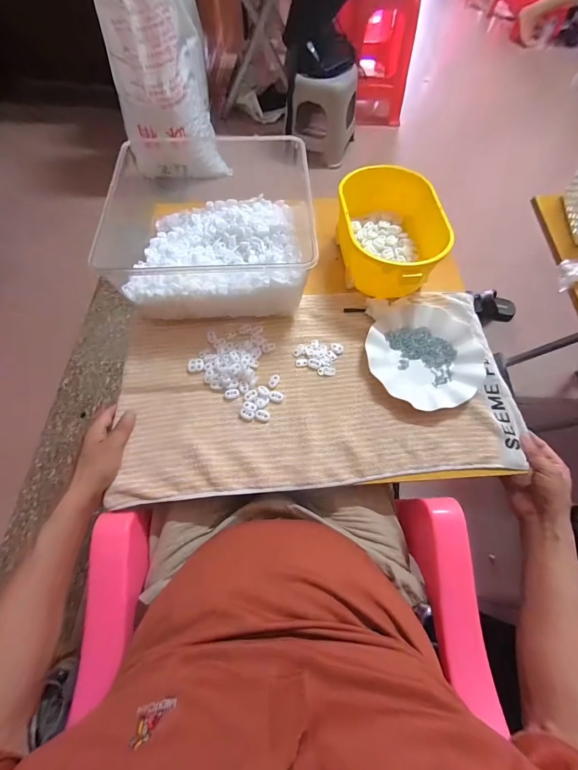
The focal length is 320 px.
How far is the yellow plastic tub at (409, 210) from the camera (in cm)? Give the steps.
Endpoints: (395, 166), (395, 300)
Physical size: about 24.2 cm
Apparent size = 300 - 166 = 134 px
Distance = focal length * physical size / apparent size = 320 * 24.2 / 134 = 57.8 cm
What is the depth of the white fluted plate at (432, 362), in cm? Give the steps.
Endpoints: (365, 354), (484, 354)
Physical size: about 19.3 cm
Apparent size = 484 - 365 = 119 px
Distance = focal length * physical size / apparent size = 320 * 19.3 / 119 = 51.9 cm
